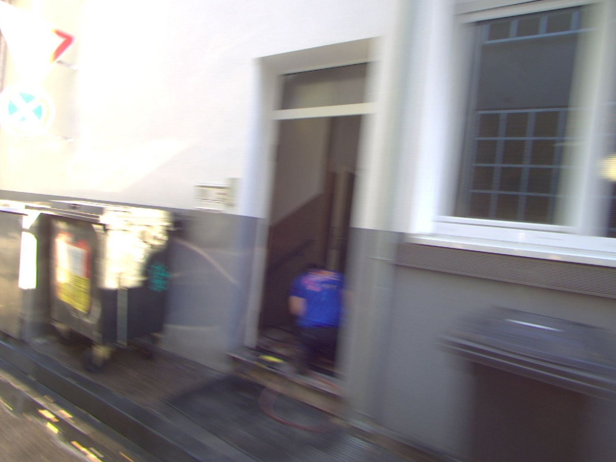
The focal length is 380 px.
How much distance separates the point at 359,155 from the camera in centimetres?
599

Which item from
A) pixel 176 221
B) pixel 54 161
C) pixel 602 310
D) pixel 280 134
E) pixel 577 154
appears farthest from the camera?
pixel 54 161

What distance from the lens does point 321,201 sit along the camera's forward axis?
483 cm

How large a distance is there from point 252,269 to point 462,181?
6.38ft

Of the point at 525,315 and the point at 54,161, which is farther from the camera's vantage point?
the point at 54,161

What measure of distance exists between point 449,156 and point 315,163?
8.01 feet

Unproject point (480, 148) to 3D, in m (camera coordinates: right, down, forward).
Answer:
(1.19, -0.55, 2.59)

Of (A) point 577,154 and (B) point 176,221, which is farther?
(B) point 176,221

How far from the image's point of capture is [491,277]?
7.36ft

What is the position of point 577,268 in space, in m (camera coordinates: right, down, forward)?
(1.46, 0.19, 2.02)

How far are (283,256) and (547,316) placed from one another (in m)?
3.46

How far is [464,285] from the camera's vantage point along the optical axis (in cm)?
234

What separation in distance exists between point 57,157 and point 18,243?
1983mm

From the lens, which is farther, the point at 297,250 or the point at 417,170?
the point at 297,250

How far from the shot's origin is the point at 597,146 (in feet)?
7.31

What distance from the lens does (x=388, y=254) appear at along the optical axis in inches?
101

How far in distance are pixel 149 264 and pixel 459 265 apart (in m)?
2.52

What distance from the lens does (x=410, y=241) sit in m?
2.53

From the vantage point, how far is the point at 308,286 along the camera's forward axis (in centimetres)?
331

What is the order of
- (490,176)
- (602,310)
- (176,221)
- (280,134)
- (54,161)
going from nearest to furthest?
(602,310), (490,176), (176,221), (280,134), (54,161)

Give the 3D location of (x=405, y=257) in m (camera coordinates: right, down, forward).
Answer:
(0.65, 0.17, 2.51)

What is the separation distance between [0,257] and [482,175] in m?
4.46

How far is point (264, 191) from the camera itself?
3590 mm
